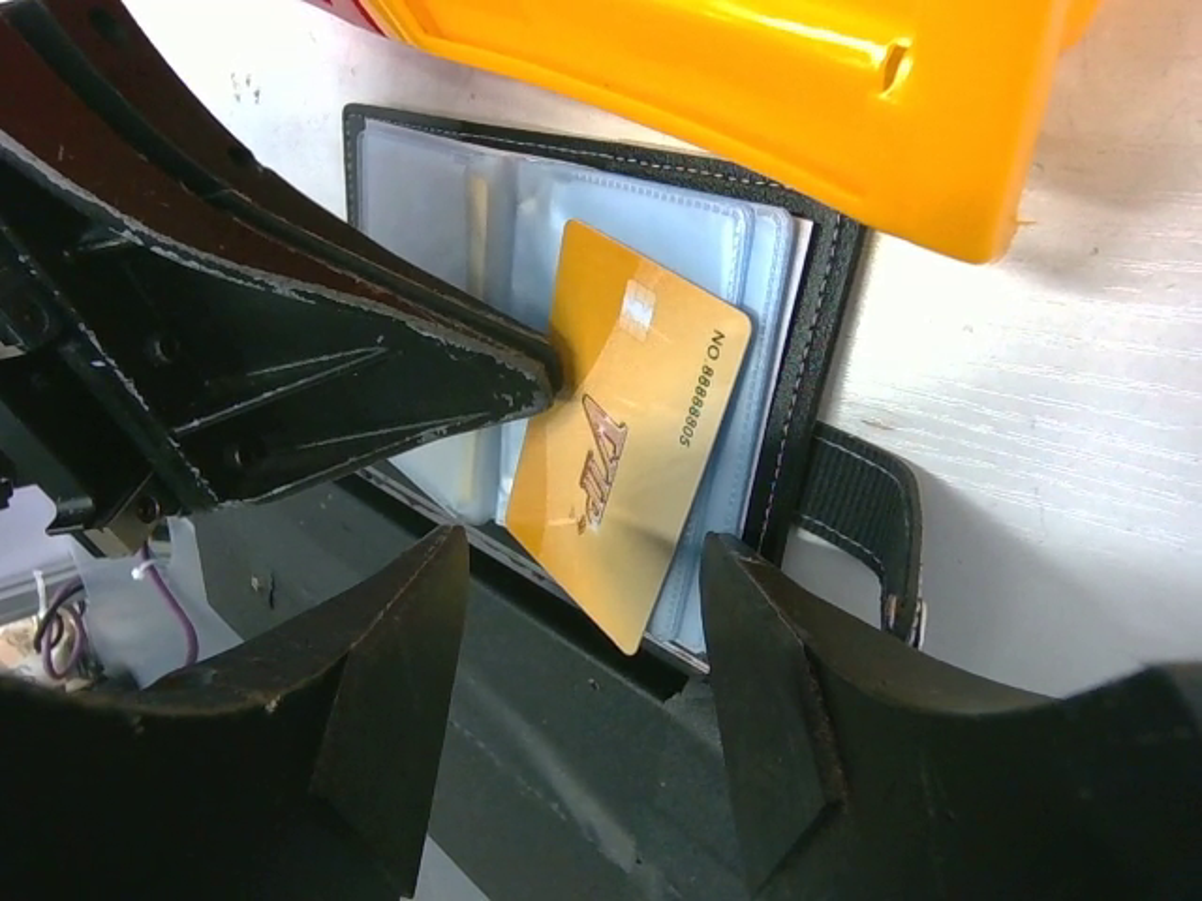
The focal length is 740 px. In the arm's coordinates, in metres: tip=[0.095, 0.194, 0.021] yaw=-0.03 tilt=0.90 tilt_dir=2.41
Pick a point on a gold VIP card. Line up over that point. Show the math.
Gold VIP card: at (648, 346)
Spot straight below the gripper: (632, 518)
Gap right in the image: about 0.003 m
Gap up in the image: about 0.038 m
Image right, in the arm's axes = (cos(yaw), sin(yaw)) = (cos(-0.03), sin(-0.03)) = (1.000, -0.030)
Image up, in the arm's axes = (-sin(yaw), cos(yaw)) = (0.030, 1.000)
Move = gap right * image right + gap up * image up = 0.003 * (1.000, -0.030) + 0.038 * (0.030, 1.000) = (0.004, 0.038) m
Target = tip + move = (0.095, 0.194) + (0.004, 0.038) = (0.099, 0.232) m
Distance to move = sqrt(0.004^2 + 0.038^2) = 0.038 m
Lined up already (within 0.02 m)? 0.038 >= 0.02, so no
